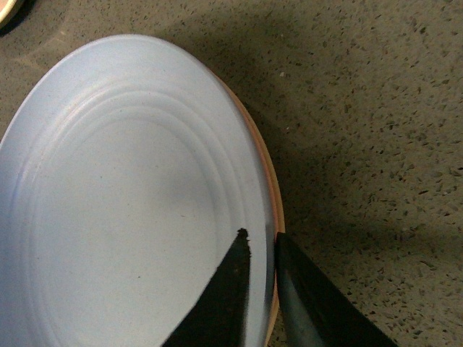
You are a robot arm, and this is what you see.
Question: how far do the fingers have to go forward to get to the blue plate @ (124, 210)
Answer in a sentence.
Answer: Ignoring sideways offset, the blue plate @ (124, 210) is ahead of the fingertips along the gripper's axis by 0.057 meters.

Question: side-to-side offset of the blue plate @ (124, 210) from fingertips
Answer in a sentence.
Answer: Measured left/right from the fingertips, the blue plate @ (124, 210) sits 0.070 meters left.

